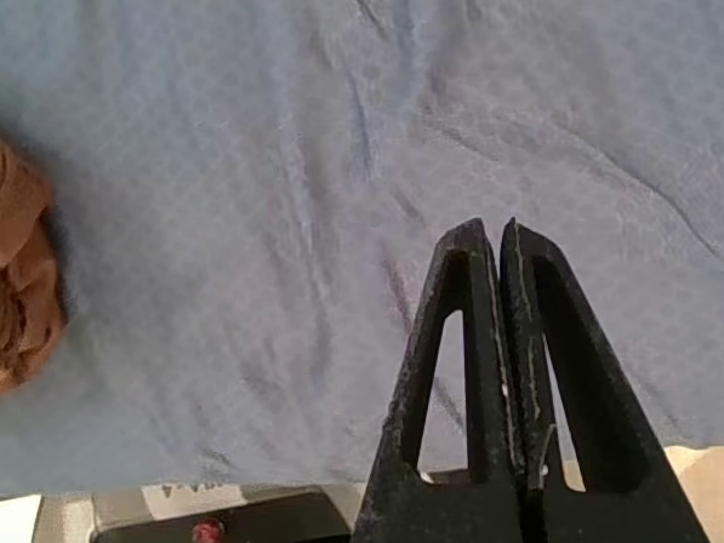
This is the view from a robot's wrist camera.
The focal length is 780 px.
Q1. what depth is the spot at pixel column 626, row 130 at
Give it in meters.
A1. 0.270 meters

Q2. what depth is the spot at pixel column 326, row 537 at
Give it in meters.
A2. 0.742 meters

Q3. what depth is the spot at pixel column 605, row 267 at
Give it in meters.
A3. 0.287 meters

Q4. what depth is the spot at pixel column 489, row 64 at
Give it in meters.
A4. 0.274 meters

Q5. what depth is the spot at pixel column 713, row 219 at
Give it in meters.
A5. 0.272 meters

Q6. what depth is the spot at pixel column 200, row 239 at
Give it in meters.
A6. 0.327 meters

